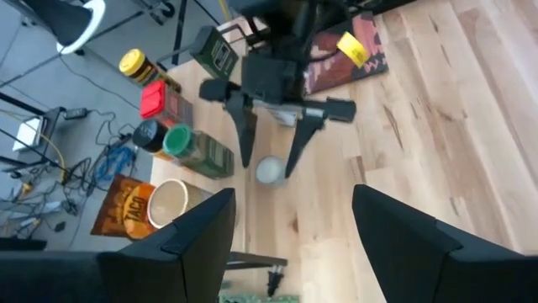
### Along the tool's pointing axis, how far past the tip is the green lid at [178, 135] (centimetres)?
23.3 cm

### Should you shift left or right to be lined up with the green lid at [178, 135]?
left

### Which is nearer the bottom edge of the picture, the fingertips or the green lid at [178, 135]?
the fingertips

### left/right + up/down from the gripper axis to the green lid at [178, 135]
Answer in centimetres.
left 12.7 cm, then down 4.0 cm

